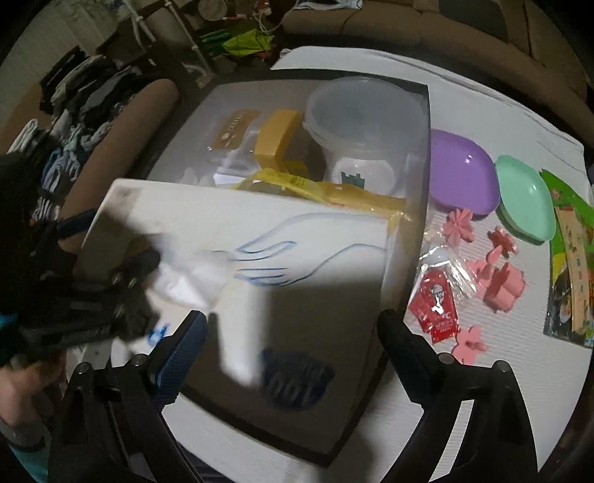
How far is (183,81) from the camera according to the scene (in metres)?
0.632

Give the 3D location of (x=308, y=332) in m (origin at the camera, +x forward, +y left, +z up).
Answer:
(0.113, -0.009, -0.045)

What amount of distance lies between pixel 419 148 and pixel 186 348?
0.645 ft

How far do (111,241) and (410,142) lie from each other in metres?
0.261

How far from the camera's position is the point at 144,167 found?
22.0 centimetres

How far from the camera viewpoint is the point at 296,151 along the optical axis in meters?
0.218

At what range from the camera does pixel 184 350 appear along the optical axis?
0.274 feet

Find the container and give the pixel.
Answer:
[416,178]

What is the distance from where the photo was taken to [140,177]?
0.216 meters

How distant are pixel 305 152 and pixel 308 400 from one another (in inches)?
8.24

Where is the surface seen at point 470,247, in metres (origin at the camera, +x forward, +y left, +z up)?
(0.207, -0.209, -0.002)

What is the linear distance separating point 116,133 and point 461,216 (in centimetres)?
87.9

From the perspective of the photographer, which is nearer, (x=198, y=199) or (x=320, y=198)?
(x=198, y=199)

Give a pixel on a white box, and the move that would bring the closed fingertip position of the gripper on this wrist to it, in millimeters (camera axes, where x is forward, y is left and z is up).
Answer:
(260, 237), offset (7, 20, 42)

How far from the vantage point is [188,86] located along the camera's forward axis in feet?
2.156

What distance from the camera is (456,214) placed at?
204mm

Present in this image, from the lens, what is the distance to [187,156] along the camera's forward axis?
0.261 m

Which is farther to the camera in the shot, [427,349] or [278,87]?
[278,87]

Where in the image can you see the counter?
(544, 384)

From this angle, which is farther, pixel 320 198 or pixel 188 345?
pixel 320 198
